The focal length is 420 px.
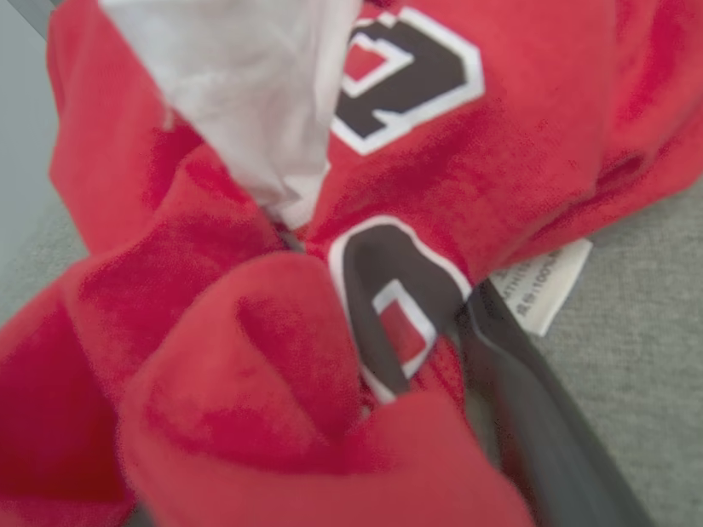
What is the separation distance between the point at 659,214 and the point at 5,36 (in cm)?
63.6

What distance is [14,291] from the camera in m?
0.142

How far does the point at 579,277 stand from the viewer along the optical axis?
0.082 m

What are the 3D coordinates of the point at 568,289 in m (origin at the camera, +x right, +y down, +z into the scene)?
(0.044, 0.005, 0.081)

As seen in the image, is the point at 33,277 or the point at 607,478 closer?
the point at 607,478

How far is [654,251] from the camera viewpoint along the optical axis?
0.260 ft

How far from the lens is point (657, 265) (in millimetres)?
78

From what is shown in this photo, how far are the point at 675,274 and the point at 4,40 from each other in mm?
642

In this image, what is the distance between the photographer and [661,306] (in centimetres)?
7.5

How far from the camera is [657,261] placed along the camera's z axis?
78 millimetres

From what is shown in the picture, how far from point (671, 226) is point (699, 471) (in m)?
0.046

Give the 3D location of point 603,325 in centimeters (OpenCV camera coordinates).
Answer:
(4.8, 1.2, 7.6)

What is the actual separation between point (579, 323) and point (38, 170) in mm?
606

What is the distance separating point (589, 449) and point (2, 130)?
0.609 metres

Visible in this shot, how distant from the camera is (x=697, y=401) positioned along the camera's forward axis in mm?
67

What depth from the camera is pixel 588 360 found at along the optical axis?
7.5 centimetres

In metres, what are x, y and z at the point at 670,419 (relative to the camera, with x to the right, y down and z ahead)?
(0.054, 0.026, 0.067)

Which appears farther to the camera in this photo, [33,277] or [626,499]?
[33,277]

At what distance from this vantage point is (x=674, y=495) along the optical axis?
0.205 ft

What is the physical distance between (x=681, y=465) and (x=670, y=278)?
0.033 m
